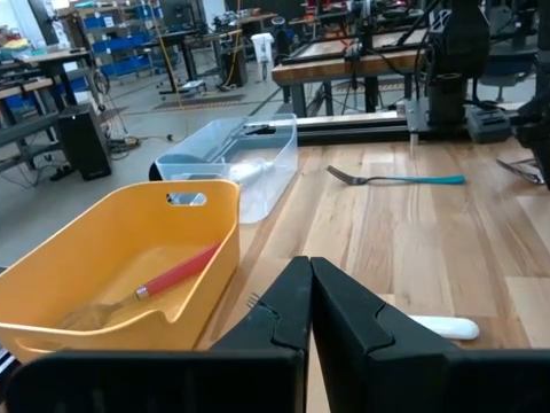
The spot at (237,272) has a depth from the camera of 0.367 meters.
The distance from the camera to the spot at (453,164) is 0.508 meters.
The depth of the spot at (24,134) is 3.271 meters.
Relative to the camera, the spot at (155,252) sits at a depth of 0.410 meters.
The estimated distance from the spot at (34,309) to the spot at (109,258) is 0.090 meters.
